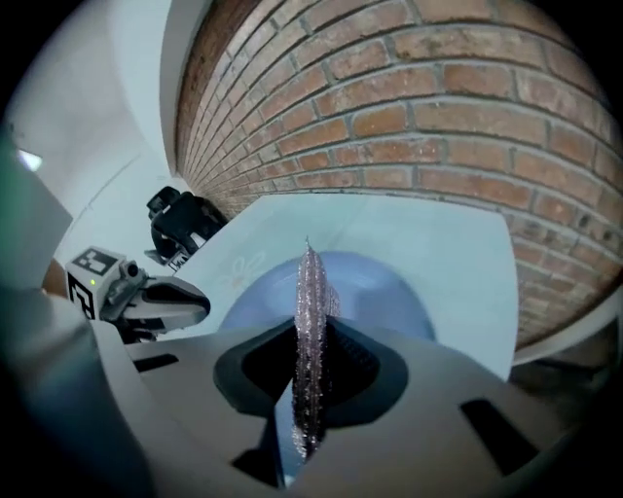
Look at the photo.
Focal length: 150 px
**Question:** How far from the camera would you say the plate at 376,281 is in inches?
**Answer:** 6.2 inches

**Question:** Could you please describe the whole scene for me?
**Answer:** A gripper is holding a long, narrow, glittery pinkish-silver object above a pale table with a round bluish item on it. Another gripper-like device with black-and-white square markers is at the left, and a black office-style chair stands behind it. A brick wall runs along the far side of the table.

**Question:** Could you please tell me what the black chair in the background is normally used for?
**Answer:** It is normally used for sitting on.

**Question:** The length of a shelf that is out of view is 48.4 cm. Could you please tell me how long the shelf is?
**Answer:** The shelf is 48.4 cm long.

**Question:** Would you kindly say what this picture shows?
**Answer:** It shows a wide-angle view of a gripper holding a slim, sparkly object over a light-coloured table beside a brick wall.

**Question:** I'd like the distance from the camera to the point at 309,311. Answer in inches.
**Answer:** 3.5 inches

